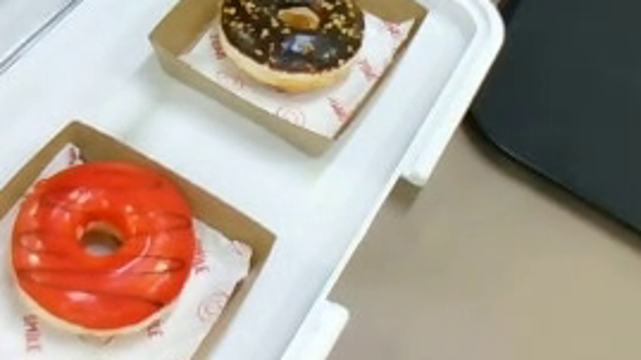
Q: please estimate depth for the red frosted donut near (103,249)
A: 42.9 centimetres.
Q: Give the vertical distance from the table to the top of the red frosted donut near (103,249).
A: 4.5 centimetres.
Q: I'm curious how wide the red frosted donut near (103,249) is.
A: 8.8 centimetres.
